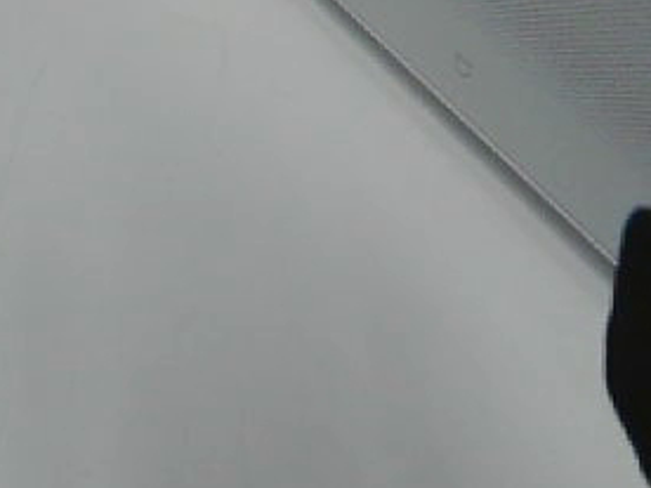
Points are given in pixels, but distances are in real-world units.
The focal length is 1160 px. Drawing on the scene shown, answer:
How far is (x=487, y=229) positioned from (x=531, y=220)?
0.66 inches

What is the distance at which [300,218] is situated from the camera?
41.8 cm

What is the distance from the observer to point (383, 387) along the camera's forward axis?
38.6 centimetres

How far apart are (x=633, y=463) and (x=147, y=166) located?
185 millimetres

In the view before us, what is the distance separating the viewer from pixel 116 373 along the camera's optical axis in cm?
37.8

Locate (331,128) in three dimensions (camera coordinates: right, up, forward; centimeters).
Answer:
(0.3, 4.3, 44.1)

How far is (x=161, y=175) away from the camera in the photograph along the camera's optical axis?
422 mm

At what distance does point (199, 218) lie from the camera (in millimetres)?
414

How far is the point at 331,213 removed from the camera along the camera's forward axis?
42.0 cm

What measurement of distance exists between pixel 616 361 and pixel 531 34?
0.270m

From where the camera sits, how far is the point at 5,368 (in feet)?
1.229

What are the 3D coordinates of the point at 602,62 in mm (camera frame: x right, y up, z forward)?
(84, 56, 367)

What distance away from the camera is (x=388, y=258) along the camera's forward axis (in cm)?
41.3

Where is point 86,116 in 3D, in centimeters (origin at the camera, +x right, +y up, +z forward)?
(-9.0, 4.7, 43.3)

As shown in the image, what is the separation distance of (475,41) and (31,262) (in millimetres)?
173

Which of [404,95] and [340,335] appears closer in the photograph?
[340,335]

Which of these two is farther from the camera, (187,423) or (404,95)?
(404,95)

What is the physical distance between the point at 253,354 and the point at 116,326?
46 mm

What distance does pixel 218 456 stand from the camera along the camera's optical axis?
1.207ft

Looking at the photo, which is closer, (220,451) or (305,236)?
(220,451)

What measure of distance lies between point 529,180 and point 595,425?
3.53 inches
